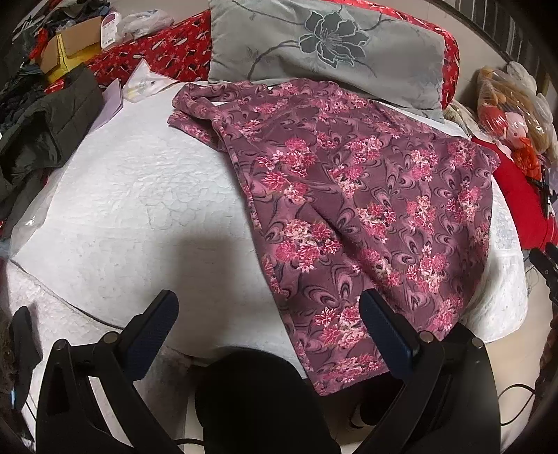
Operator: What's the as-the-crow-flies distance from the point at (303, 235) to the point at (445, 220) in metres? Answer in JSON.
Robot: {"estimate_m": 0.226}
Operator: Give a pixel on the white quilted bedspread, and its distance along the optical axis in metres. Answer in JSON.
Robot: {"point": [132, 209], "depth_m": 0.238}
